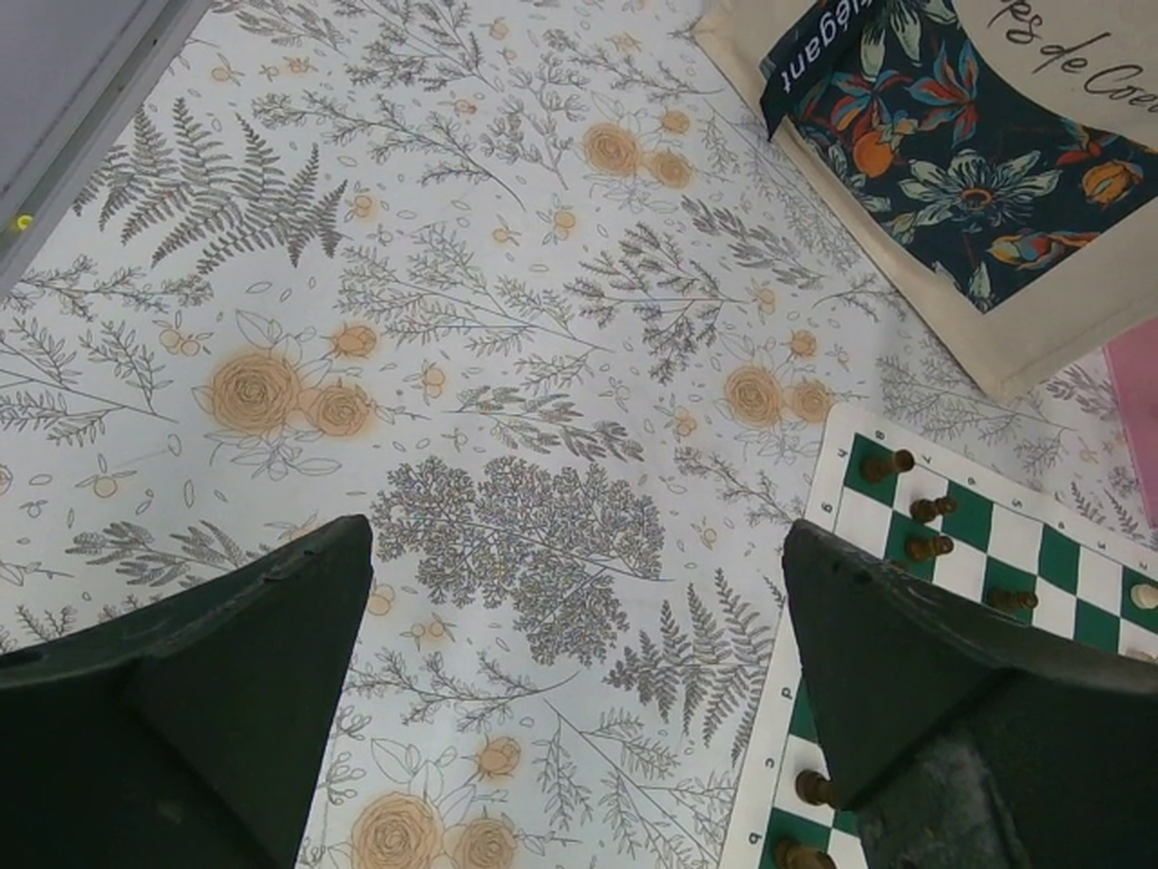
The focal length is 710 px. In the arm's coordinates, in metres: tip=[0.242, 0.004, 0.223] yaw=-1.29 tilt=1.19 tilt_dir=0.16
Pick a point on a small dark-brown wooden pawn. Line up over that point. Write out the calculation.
Small dark-brown wooden pawn: pixel (1026, 598)
Spot straight below the gripper: (453, 605)
Error right in the picture ~ 0.339 m
Error up in the picture ~ 0.013 m
Picture right, in the arm's axes = (cos(yaw), sin(yaw)) = (cos(-1.29), sin(-1.29)) = (0.277, -0.961)
Picture up, in the arm's axes = (-sin(yaw), cos(yaw)) = (0.961, 0.277)
Move = error right * picture right + error up * picture up = 0.339 * (0.277, -0.961) + 0.013 * (0.961, 0.277) = (0.106, -0.322) m
Target = tip + move = (0.242, 0.004) + (0.106, -0.322) = (0.348, -0.318) m
Distance to move = sqrt(0.106**2 + (-0.322)**2) = 0.339 m
Already lined up (within 0.02 m)? 0.339 >= 0.02, so no
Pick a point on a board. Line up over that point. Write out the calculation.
Board: pixel (1019, 542)
Spot straight below the gripper: (453, 605)
Error right in the picture ~ 0.364 m
Error up in the picture ~ 0.051 m
Picture right, in the arm's axes = (cos(yaw), sin(yaw)) = (cos(-1.29), sin(-1.29)) = (0.277, -0.961)
Picture up, in the arm's axes = (-sin(yaw), cos(yaw)) = (0.961, 0.277)
Move = error right * picture right + error up * picture up = 0.364 * (0.277, -0.961) + 0.051 * (0.961, 0.277) = (0.150, -0.336) m
Target = tip + move = (0.242, 0.004) + (0.150, -0.336) = (0.392, -0.332) m
Distance to move = sqrt(0.150**2 + (-0.336)**2) = 0.368 m
Already lined up (within 0.02 m)? 0.368 >= 0.02, so no
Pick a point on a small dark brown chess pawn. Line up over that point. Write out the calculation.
Small dark brown chess pawn: pixel (878, 469)
Spot straight below the gripper: (453, 605)
Error right in the picture ~ 0.253 m
Error up in the picture ~ 0.088 m
Picture right, in the arm's axes = (cos(yaw), sin(yaw)) = (cos(-1.29), sin(-1.29)) = (0.277, -0.961)
Picture up, in the arm's axes = (-sin(yaw), cos(yaw)) = (0.961, 0.277)
Move = error right * picture right + error up * picture up = 0.253 * (0.277, -0.961) + 0.088 * (0.961, 0.277) = (0.155, -0.219) m
Target = tip + move = (0.242, 0.004) + (0.155, -0.219) = (0.397, -0.215) m
Distance to move = sqrt(0.155**2 + (-0.219)**2) = 0.268 m
Already lined up (within 0.02 m)? 0.268 >= 0.02, so no
